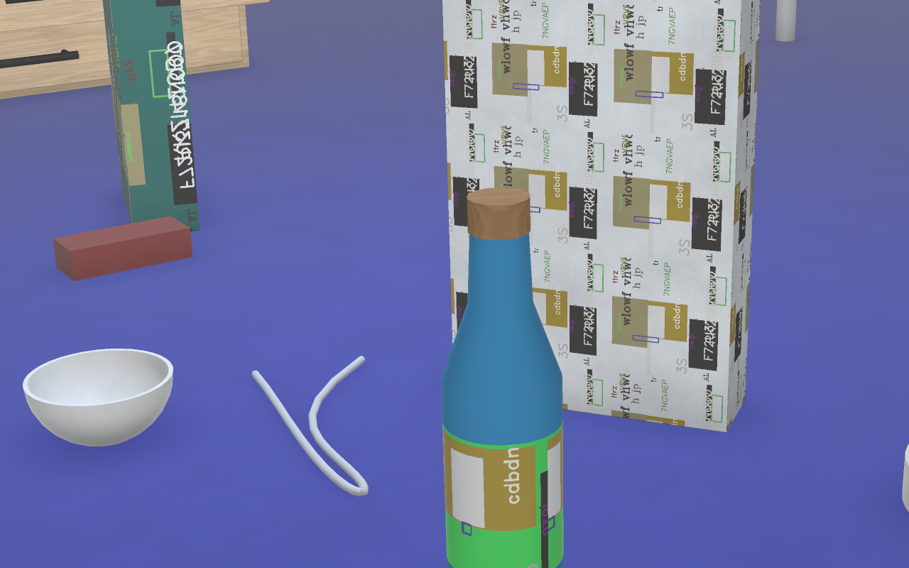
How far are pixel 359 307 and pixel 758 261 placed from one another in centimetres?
35.2

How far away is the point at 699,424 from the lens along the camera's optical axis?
1.029 meters

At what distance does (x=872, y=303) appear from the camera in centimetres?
124.5

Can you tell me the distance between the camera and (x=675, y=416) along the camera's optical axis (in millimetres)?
1034

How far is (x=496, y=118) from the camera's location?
1016 mm

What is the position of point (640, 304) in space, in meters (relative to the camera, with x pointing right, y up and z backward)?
(0.122, -0.014, -1.018)

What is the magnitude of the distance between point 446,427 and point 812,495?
284 mm

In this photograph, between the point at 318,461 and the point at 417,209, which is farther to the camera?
the point at 417,209

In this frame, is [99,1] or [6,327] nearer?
[6,327]

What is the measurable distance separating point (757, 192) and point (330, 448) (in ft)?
2.269

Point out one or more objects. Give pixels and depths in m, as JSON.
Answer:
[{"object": "bottle", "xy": [502, 403], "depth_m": 0.742}]

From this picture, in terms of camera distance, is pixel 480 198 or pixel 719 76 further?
pixel 719 76

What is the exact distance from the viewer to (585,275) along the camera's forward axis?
1.027 m

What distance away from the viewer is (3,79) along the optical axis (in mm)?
2037

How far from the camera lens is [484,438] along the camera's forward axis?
0.749 m

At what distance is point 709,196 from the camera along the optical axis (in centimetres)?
97.6

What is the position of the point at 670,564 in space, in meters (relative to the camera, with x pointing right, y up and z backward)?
(0.120, -0.156, -0.866)

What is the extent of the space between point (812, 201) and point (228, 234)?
565 millimetres
